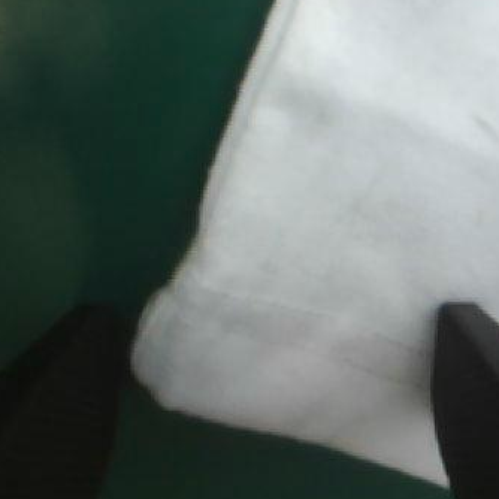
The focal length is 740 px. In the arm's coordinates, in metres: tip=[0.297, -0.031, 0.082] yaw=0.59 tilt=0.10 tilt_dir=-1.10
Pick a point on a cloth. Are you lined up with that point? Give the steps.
Cloth: pixel (498, 102)
Going straight down, the gripper lands at: (284, 343)
Offset right in the image ≈ 0.031 m
Offset up in the image ≈ 0.042 m
Image right, in the arm's axes = (cos(yaw), sin(yaw)) = (cos(0.59), sin(0.59)) = (0.831, 0.556)
Image up, in the arm's axes = (-sin(yaw), cos(yaw)) = (-0.556, 0.831)
Move = offset right × image right + offset up × image up = 0.031 × (0.831, 0.556) + 0.042 × (-0.556, 0.831) = (0.002, 0.052) m
Target = tip + move = (0.297, -0.031) + (0.002, 0.052) = (0.299, 0.021) m
Distance to move = √(0.002² + 0.052²) = 0.052 m
Lined up (within 0.02 m)? 0.052 ≥ 0.02, so no
